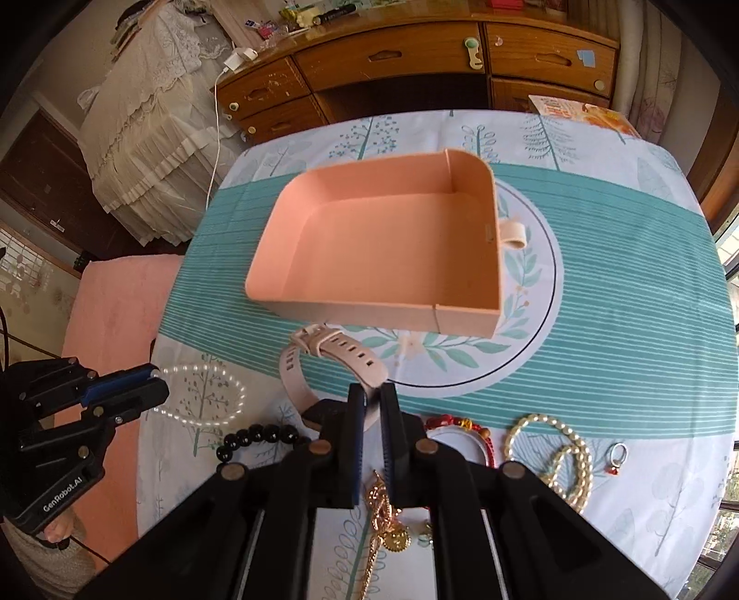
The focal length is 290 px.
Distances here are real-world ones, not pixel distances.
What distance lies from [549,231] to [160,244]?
89.27 inches

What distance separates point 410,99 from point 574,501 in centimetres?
93.1

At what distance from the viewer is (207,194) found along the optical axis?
1.058m

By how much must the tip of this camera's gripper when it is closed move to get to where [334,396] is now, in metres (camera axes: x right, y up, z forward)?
(-0.028, -0.020, 0.068)

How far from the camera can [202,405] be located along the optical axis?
0.234 m

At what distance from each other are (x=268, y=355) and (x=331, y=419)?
15.1 centimetres

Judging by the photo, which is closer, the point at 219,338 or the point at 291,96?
the point at 219,338

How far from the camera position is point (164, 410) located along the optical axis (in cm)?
25.2

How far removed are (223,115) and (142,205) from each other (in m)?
0.854

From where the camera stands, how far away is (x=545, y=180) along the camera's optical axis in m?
0.200

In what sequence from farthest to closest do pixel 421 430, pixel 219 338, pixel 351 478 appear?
1. pixel 219 338
2. pixel 421 430
3. pixel 351 478

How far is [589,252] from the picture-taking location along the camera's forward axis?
0.169 meters

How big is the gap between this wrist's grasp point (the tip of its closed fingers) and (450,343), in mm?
79

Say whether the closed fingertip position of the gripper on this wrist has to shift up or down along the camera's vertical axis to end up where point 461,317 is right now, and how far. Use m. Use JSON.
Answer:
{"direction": "up", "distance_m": 0.037}

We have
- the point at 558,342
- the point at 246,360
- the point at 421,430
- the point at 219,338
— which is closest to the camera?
the point at 421,430

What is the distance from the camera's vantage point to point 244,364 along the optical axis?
0.232 meters

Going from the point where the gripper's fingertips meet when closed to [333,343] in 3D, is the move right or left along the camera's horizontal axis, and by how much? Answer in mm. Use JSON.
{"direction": "left", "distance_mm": 20}

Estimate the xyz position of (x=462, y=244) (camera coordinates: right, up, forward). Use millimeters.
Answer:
(70, 57, 204)

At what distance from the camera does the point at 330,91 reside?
67.1cm

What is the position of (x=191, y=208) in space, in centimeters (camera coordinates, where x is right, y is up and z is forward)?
(-90.6, 55.5, 114.5)

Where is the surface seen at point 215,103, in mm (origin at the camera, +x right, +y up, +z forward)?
(-583, 806, 703)

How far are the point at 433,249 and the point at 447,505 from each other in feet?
0.607

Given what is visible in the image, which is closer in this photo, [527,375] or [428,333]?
[527,375]

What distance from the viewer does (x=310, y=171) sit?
0.223 meters

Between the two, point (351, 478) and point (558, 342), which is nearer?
point (351, 478)

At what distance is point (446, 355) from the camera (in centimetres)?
18.3

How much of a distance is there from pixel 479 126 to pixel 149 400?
1.264ft
